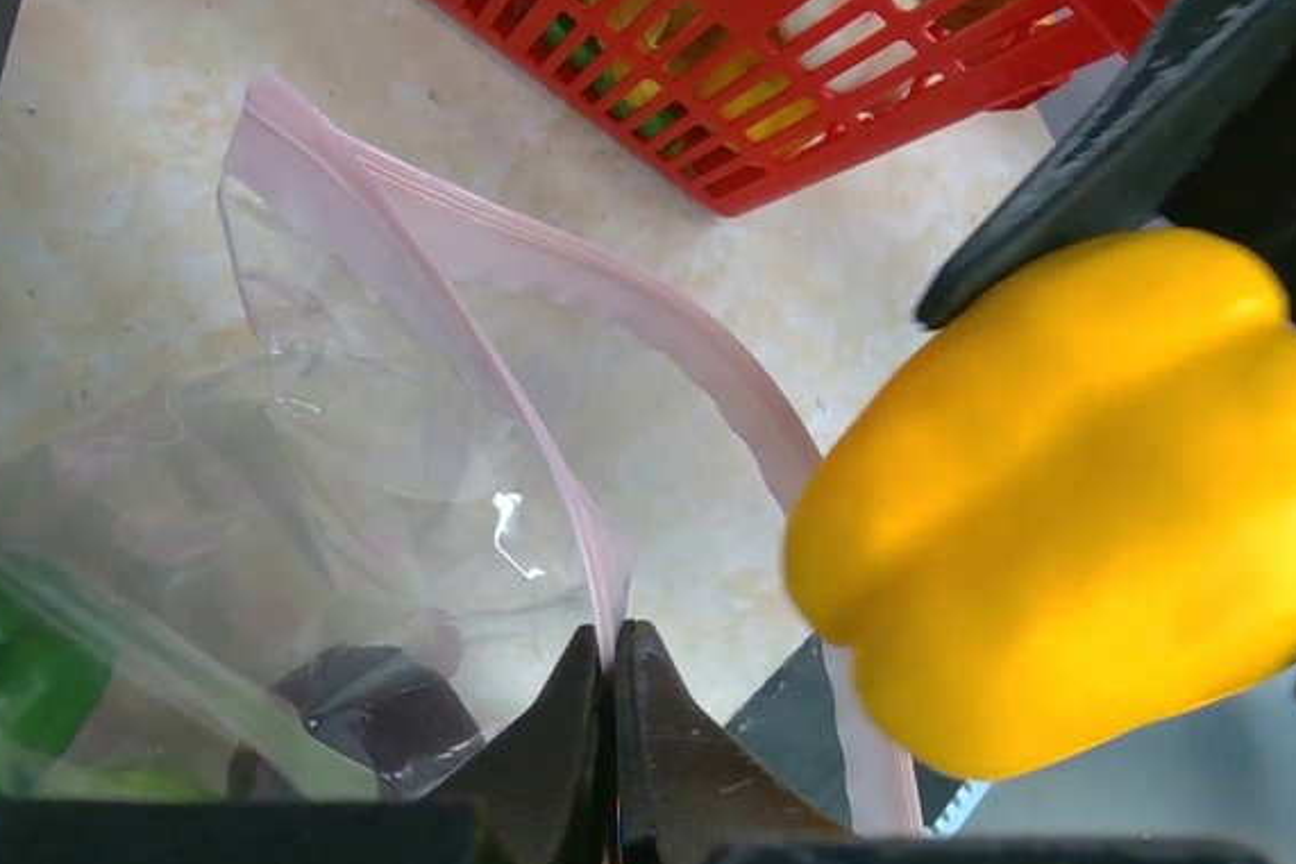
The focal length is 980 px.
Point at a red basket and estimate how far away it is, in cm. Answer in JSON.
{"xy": [759, 75], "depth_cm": 37.0}
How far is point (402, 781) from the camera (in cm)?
31.3
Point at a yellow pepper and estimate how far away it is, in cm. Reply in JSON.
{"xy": [1120, 500], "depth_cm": 12.8}
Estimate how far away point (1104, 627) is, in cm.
12.8
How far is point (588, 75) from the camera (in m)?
0.42
